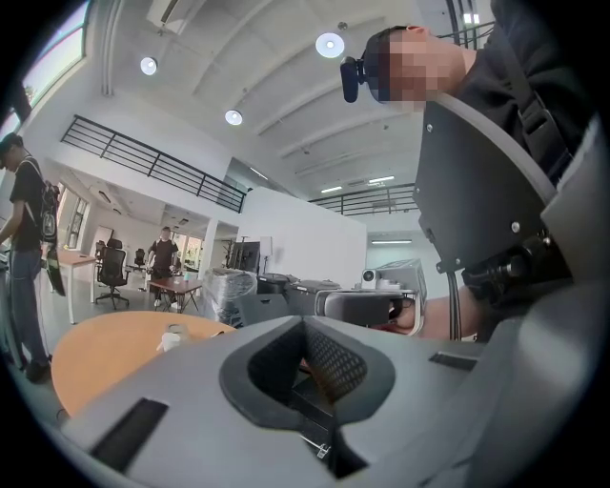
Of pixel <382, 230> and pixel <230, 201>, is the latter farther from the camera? Yes
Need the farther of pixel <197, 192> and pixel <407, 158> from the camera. Pixel <407, 158>
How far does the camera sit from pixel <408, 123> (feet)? 12.2 feet
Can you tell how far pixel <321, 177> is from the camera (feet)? 26.9 feet
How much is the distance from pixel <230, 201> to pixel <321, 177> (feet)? 17.7 feet
